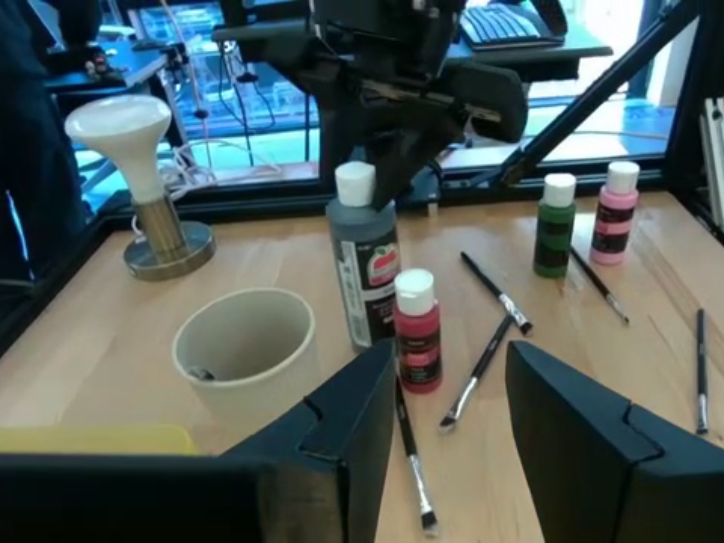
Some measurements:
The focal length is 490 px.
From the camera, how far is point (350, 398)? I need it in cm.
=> 7.5 cm
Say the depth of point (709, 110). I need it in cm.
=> 50.7 cm
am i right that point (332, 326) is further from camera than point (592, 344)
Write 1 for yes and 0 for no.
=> 1
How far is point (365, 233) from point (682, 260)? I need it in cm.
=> 35.1 cm
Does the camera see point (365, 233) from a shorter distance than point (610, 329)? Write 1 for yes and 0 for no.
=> 1
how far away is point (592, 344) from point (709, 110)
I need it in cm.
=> 32.9 cm
